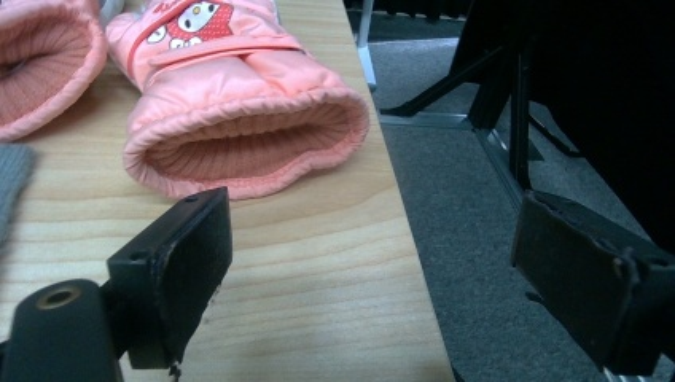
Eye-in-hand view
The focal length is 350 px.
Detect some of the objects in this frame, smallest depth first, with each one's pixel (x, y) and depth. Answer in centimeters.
- pink padded sleeve: [231, 99]; 12.9 cm
- pink padded sleeve: [51, 51]; 16.5 cm

